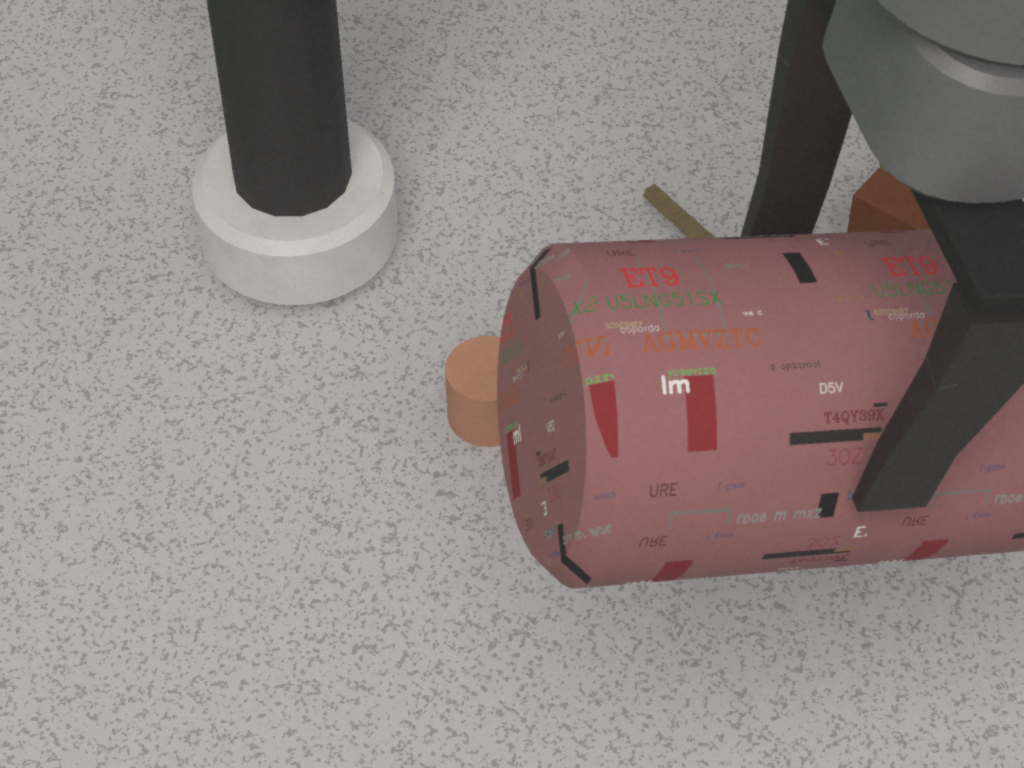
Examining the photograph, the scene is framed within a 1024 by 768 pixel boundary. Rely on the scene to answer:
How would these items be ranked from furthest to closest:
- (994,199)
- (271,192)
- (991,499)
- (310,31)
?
(271,192)
(310,31)
(991,499)
(994,199)

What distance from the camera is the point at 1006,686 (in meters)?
0.723

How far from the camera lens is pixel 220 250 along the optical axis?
2.675 ft

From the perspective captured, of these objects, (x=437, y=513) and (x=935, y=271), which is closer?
(x=935, y=271)

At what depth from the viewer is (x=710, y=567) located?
560 millimetres

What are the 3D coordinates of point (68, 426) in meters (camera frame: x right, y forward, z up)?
(-0.159, 0.794, -0.015)

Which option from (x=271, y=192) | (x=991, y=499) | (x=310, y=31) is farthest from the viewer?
(x=271, y=192)

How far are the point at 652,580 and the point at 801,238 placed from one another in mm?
97

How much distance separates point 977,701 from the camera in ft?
2.362

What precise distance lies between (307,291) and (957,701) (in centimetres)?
27.8

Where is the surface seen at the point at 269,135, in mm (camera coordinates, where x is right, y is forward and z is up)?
(-85, 777, 87)

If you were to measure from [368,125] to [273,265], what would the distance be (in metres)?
0.105

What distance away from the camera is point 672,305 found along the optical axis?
54.0 cm

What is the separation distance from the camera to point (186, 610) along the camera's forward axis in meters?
0.744

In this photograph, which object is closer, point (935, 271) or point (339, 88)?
point (935, 271)

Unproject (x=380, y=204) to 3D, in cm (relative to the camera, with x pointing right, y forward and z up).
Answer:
(-4.8, 81.6, 6.6)

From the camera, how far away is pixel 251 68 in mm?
753

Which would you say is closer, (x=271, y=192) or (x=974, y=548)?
(x=974, y=548)

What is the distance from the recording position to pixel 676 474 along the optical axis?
53.3 centimetres

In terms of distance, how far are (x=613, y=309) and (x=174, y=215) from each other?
0.361 m

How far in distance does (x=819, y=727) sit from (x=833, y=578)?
58 mm

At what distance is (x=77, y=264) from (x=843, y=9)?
415 millimetres

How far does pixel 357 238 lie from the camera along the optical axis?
0.809 metres
